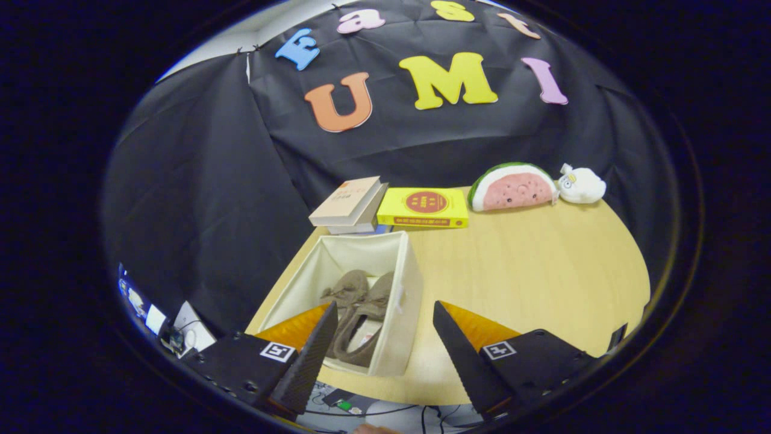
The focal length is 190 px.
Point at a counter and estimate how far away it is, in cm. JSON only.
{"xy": [530, 271], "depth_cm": 34.3}
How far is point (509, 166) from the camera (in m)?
0.506
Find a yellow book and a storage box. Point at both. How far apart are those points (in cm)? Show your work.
Yellow book: pixel (424, 208), depth ≈ 57.1 cm
Storage box: pixel (400, 301), depth ≈ 24.0 cm
Offset across the image ≈ 18.7 cm
Depth offset = 57.1 − 24.0 = 33.1 cm
Total distance = √(offset across the image² + depth offset²) = √(18.7² + 33.1²) = 38.0 cm
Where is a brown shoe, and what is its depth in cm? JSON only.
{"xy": [346, 292], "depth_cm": 36.2}
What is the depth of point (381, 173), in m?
0.894
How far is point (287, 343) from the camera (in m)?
0.074
